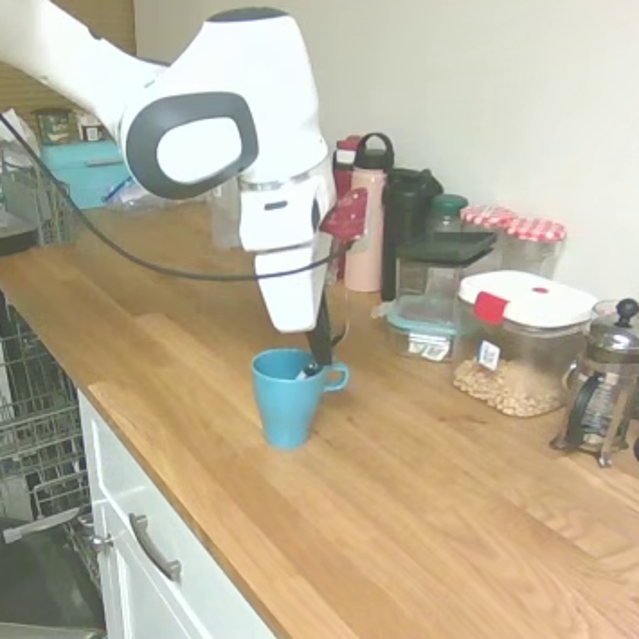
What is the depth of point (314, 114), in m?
0.603
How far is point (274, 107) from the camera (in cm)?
58.0
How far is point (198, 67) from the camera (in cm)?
56.5
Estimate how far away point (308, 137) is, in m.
0.608
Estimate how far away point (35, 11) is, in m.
0.592
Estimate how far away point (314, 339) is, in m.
0.744
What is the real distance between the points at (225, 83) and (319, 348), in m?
0.289
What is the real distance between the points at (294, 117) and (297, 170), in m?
0.043
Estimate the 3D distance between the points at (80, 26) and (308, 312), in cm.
32.3
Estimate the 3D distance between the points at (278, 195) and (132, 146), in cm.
13.3
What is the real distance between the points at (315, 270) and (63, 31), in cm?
30.6
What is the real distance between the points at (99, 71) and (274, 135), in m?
0.180
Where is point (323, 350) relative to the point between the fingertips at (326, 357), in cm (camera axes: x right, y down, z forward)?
-0.7, -0.7, -1.9
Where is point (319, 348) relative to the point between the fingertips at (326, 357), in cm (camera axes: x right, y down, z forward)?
-1.1, -0.8, -2.0
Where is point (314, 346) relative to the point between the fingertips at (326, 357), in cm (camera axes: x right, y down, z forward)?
-1.6, -1.0, -2.1
